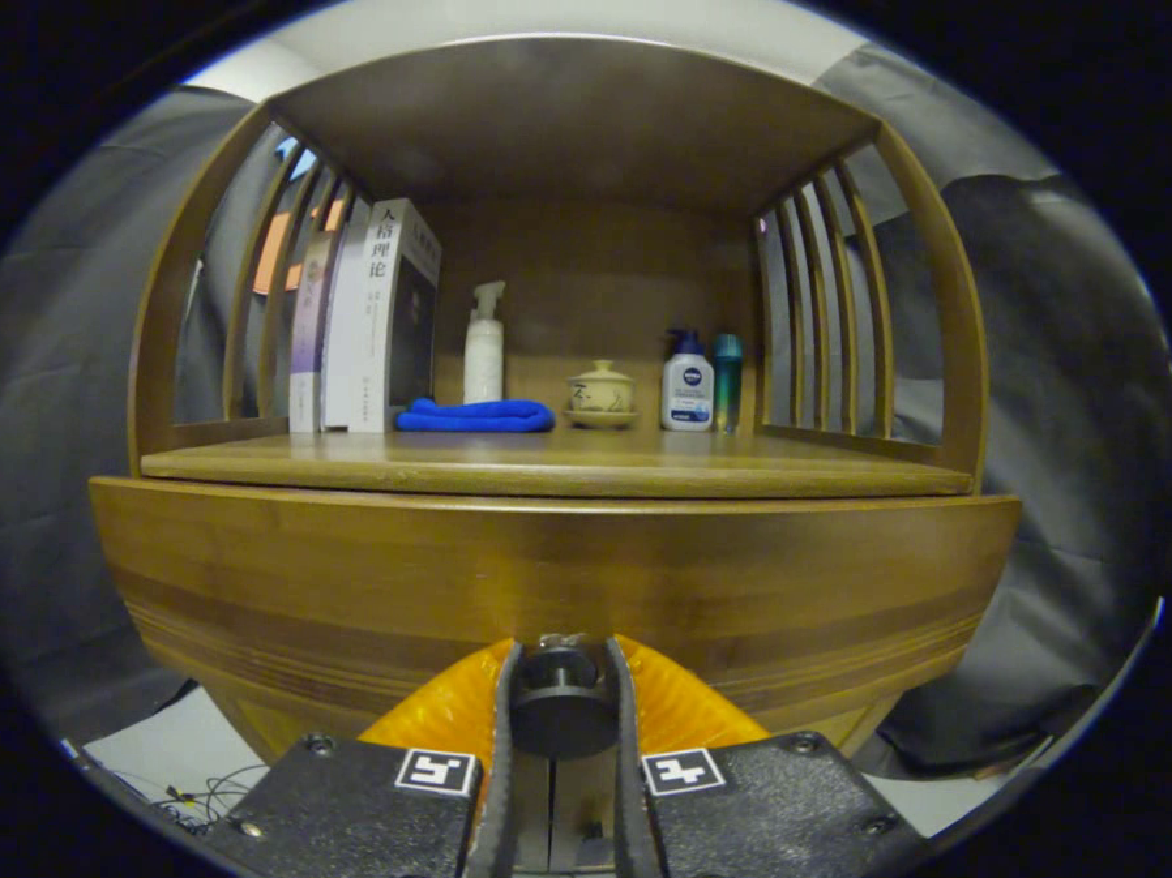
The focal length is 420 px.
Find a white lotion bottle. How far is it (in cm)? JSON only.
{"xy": [687, 384], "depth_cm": 47.5}
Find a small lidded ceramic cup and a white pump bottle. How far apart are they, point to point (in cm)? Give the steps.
Small lidded ceramic cup: at (601, 392), depth ≈ 43.0 cm
White pump bottle: at (484, 346), depth ≈ 44.8 cm
Difference in the image plane ≈ 14.5 cm
Depth difference = 44.8 − 43.0 = 1.8 cm
Distance = √(difference in the image plane² + depth difference²) = √(14.5² + 1.8²) = 14.6 cm
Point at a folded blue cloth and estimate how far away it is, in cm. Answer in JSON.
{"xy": [474, 415], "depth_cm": 36.7}
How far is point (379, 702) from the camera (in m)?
0.14
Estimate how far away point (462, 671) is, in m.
0.12
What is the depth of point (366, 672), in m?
0.14
